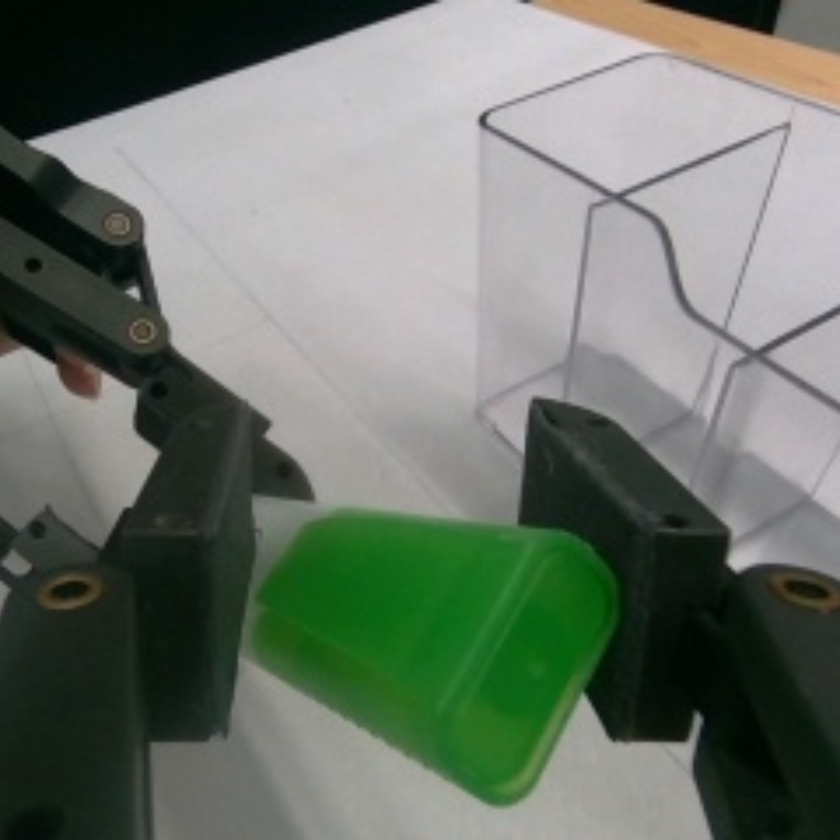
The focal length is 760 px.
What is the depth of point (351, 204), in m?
0.363
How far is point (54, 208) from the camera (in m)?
0.141
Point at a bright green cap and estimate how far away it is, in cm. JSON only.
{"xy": [435, 642], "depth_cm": 7.2}
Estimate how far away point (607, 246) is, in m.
0.161
